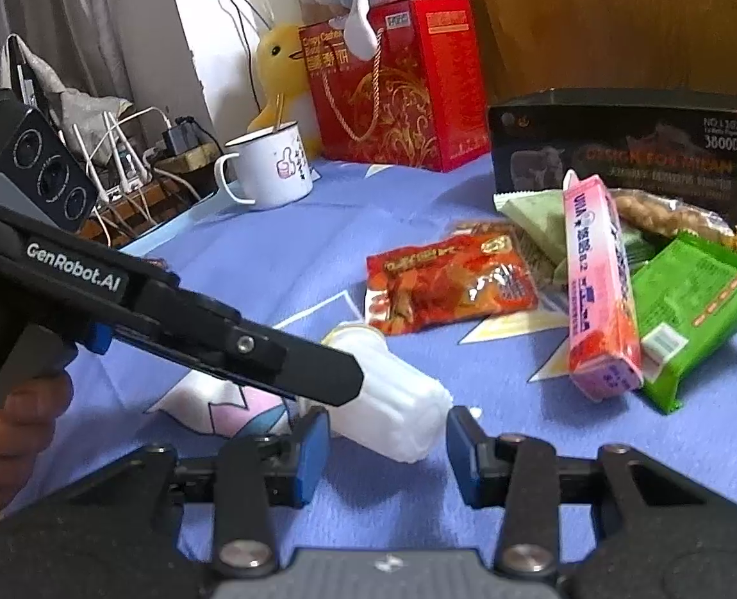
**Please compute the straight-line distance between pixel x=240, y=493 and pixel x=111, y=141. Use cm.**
89.8

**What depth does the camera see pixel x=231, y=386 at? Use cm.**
23.8

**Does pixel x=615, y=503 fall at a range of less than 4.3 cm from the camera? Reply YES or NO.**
NO.

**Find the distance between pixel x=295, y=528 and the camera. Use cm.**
15.4

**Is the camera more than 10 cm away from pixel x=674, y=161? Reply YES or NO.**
YES.

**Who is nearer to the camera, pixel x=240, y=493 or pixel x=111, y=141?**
pixel x=240, y=493

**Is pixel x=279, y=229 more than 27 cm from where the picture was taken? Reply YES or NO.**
YES.

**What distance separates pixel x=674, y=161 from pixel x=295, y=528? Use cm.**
27.9

